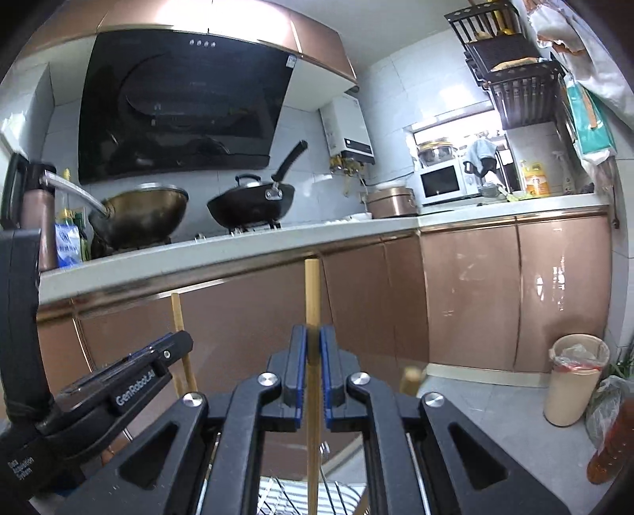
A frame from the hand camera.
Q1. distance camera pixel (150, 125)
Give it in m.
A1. Approximately 0.622 metres.

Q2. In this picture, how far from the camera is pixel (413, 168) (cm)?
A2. Roughly 142.2 centimetres from the viewpoint.

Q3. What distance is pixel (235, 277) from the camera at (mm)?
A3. Approximately 452 millimetres.

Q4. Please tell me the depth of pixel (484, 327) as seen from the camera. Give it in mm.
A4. Somewhere near 807 millimetres.

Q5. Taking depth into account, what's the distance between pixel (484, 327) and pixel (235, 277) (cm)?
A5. I'd say 96.2 centimetres.

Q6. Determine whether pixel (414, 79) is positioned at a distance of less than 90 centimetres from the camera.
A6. No.

